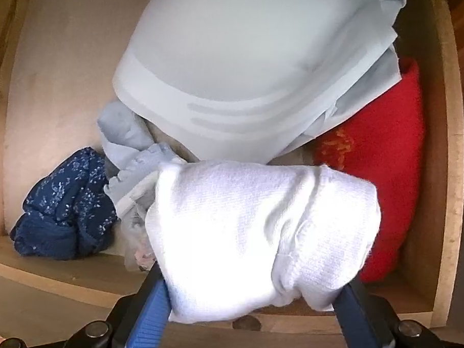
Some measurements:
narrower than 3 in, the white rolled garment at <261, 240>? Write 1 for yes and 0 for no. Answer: 1
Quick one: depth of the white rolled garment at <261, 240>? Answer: 89 mm
